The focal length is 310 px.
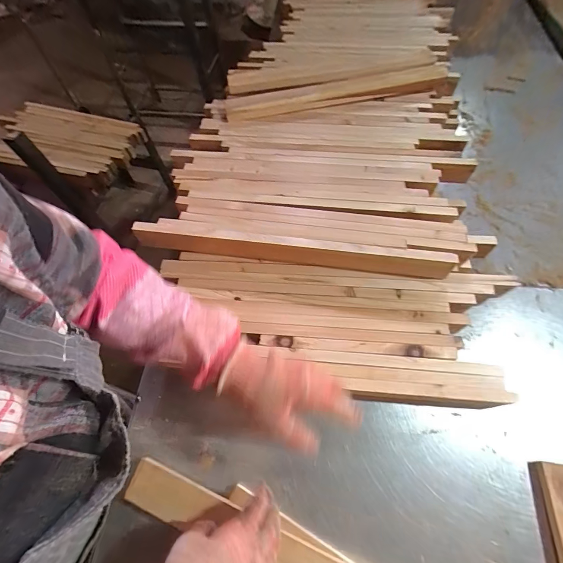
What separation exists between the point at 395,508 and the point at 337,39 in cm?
117.4

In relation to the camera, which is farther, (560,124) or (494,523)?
(560,124)

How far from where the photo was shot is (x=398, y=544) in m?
0.43

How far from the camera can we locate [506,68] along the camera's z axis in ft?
2.98

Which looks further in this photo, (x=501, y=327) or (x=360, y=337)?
(x=501, y=327)

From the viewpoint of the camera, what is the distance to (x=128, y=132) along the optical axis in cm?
118.2

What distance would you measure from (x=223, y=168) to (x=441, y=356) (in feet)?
1.72

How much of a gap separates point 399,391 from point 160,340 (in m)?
0.34

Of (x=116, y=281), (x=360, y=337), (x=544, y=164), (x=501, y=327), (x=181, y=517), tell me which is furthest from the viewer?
(x=544, y=164)

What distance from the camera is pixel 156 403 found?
1.655 ft

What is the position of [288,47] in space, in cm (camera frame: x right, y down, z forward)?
(2.2, -73.8, 98.0)

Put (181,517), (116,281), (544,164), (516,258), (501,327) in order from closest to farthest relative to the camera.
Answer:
(116,281) → (181,517) → (501,327) → (516,258) → (544,164)

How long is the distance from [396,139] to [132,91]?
221.4cm

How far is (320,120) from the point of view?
70.8 centimetres

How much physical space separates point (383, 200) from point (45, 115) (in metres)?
1.40

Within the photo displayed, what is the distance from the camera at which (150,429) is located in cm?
48.9

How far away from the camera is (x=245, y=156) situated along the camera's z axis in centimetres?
65.2

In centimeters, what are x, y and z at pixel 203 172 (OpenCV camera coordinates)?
(-15.8, -22.0, 62.5)

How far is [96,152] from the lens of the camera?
113.7 cm

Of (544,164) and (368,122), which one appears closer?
(368,122)

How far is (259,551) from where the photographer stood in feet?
1.11

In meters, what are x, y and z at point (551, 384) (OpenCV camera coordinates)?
(0.448, 0.170, 0.516)

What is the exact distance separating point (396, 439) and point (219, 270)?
15.79 inches
